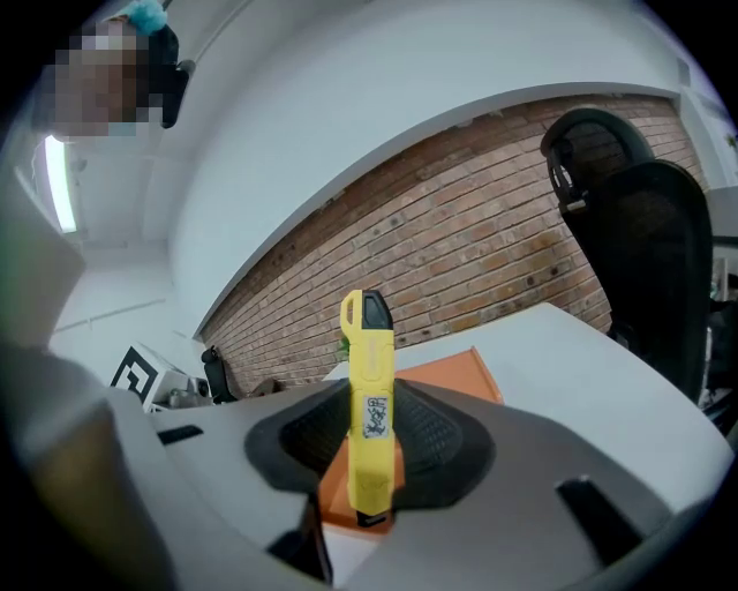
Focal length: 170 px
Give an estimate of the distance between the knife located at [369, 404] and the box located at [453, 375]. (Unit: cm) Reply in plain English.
A string stretched from the knife located at [369, 404] to the box located at [453, 375] would measure 19.6 centimeters.
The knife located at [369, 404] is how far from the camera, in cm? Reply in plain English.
Relative to the camera, the knife located at [369, 404] sits at a depth of 10.5 centimeters.
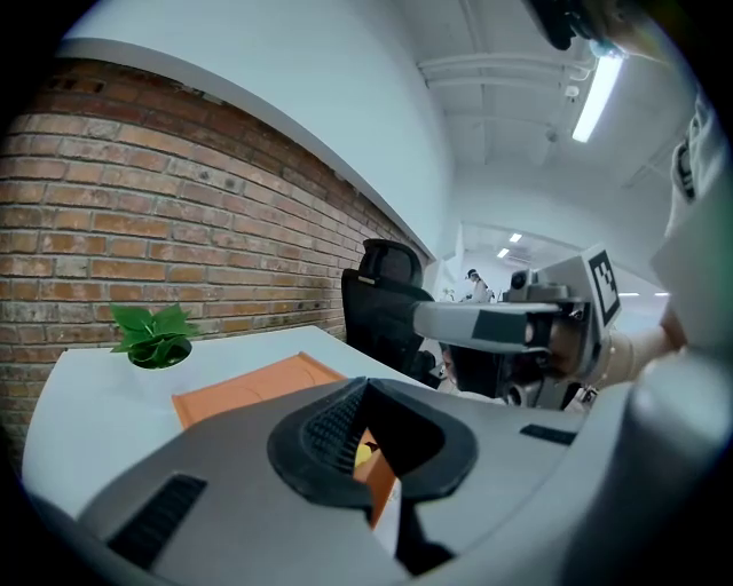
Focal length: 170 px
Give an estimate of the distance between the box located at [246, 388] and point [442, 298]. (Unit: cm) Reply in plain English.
A string stretched from the box located at [246, 388] to point [442, 298] would measure 347.9 centimeters.
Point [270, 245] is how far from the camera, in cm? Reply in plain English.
Relative to the camera, point [270, 245] sits at a depth of 59.5 centimeters.
